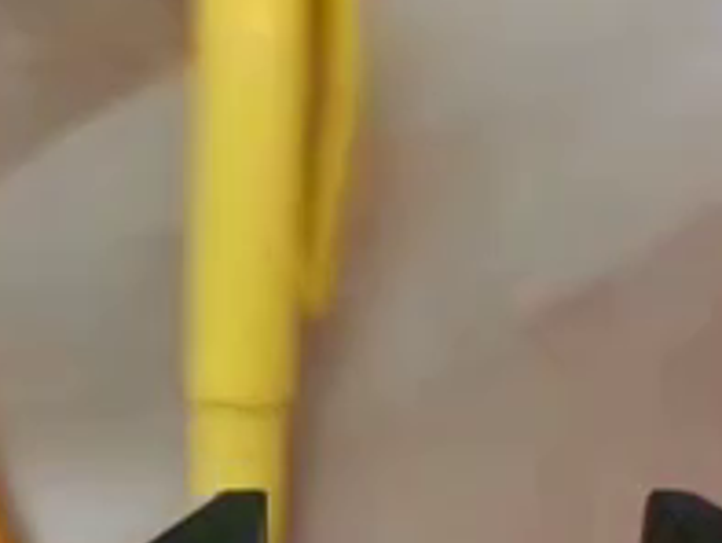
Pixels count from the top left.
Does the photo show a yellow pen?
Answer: yes
